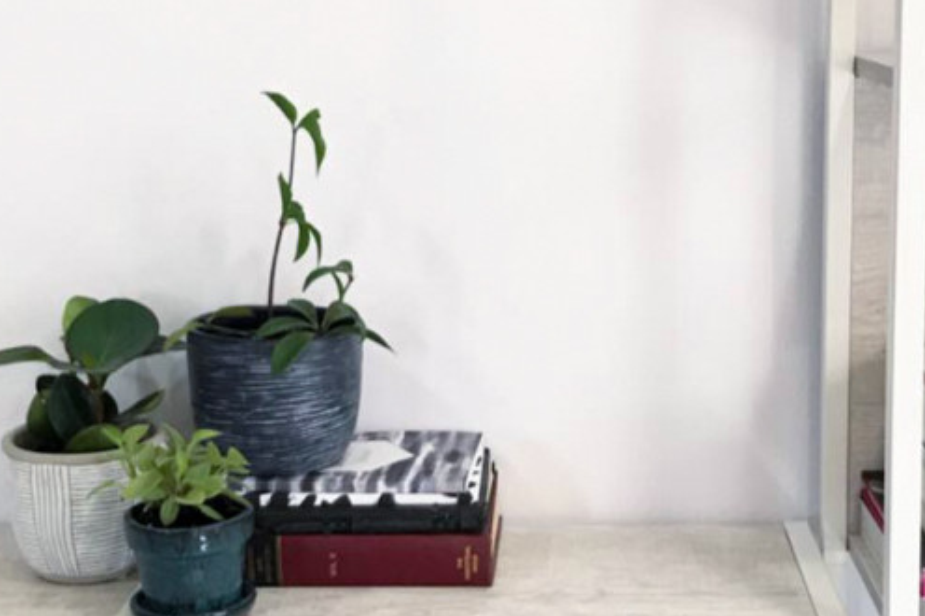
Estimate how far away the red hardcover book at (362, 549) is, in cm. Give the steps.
Edges: (253, 545), (498, 545)
Real size ≈ 21.9 cm
Size in the image = 498 - 253 = 245 px
Focal length ≈ 1660 px
Distance from the camera = focal length * real size / size in the image = 1660 * 21.9 / 245 = 148.4 cm
